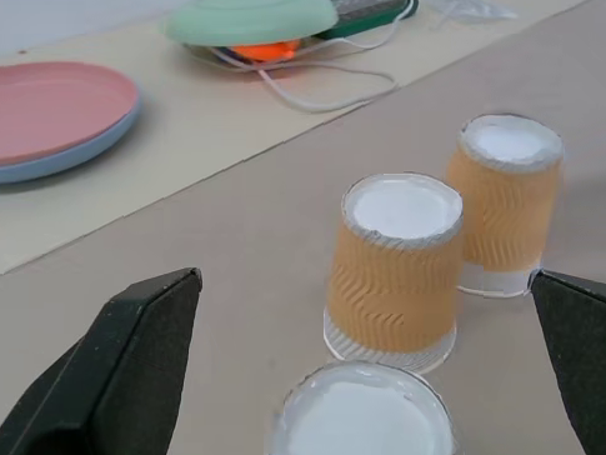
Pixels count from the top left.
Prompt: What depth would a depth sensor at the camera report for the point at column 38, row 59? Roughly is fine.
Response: Close to 58 cm.

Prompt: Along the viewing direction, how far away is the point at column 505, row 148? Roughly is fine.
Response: The depth is 24 cm.

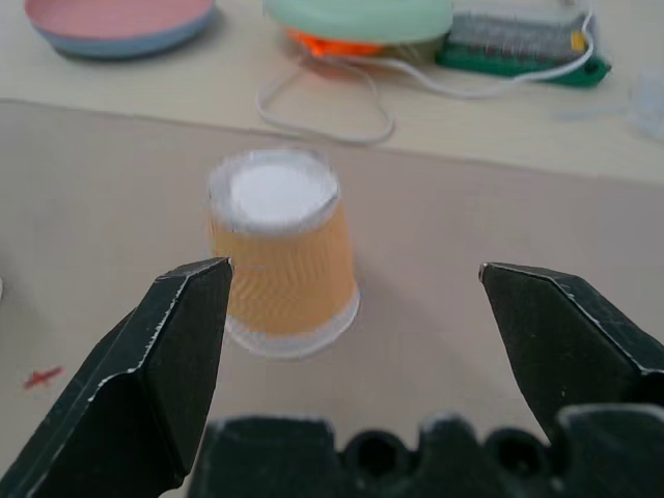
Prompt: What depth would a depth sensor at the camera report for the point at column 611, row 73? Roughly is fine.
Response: Close to 42 cm.

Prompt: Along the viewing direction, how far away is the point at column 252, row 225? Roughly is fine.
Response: The depth is 16 cm.

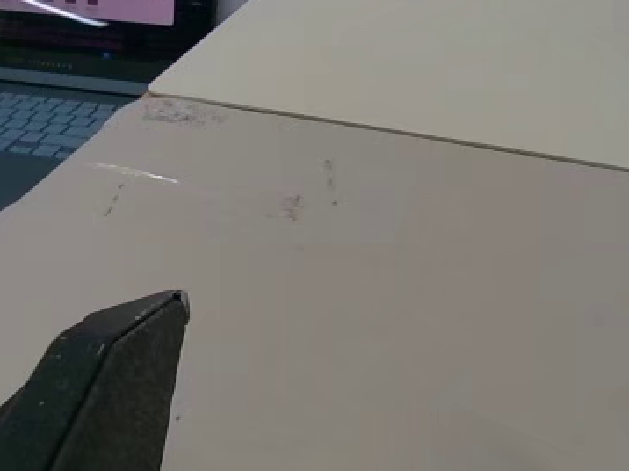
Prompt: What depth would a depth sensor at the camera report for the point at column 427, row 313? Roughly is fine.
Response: Close to 18 cm.

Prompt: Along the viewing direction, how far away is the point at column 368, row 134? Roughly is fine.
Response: The depth is 27 cm.

